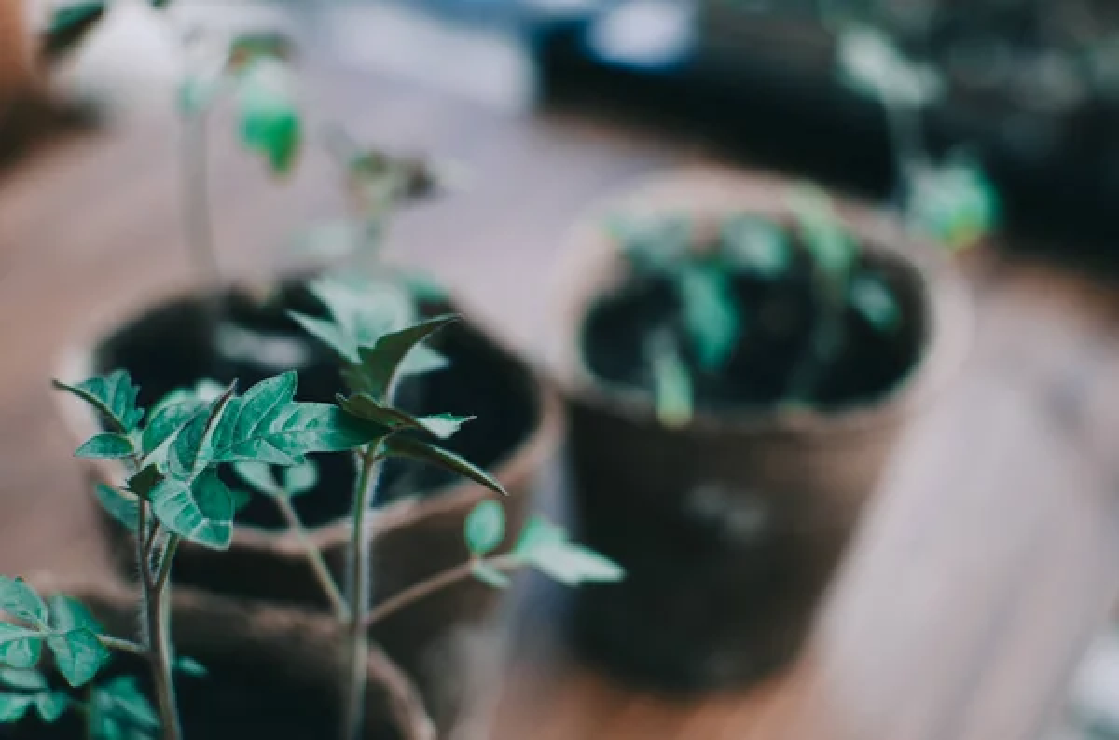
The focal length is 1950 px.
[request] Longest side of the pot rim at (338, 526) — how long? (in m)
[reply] Roughly 0.08 m
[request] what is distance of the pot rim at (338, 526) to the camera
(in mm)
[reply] Roughly 325 mm
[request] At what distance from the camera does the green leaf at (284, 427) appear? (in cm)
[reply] Roughly 25 cm
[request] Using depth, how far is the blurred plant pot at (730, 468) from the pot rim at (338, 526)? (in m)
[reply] Roughly 0.08 m
